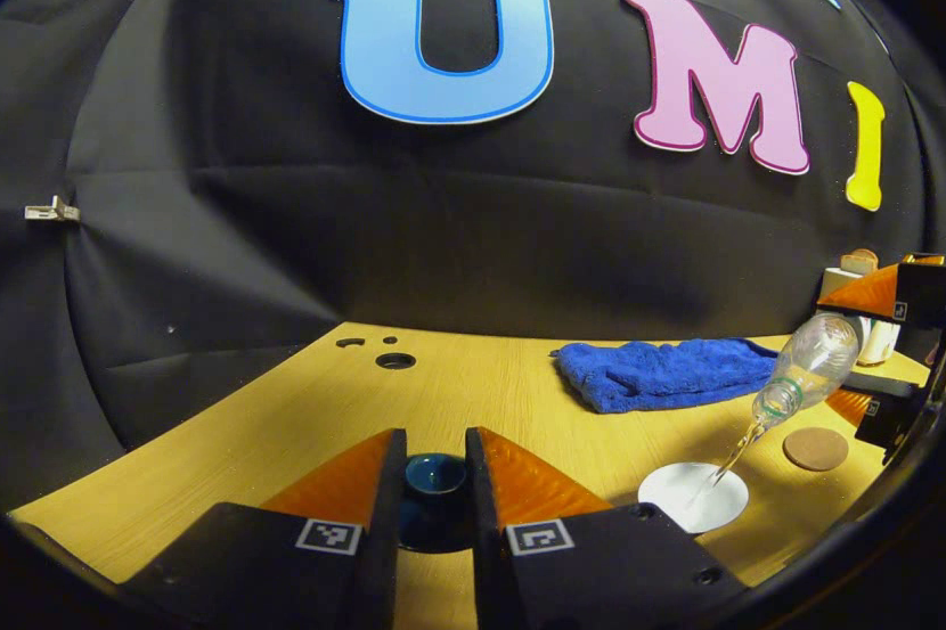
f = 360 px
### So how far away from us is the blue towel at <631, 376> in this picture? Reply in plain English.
The camera is 34.5 centimetres from the blue towel at <631, 376>.

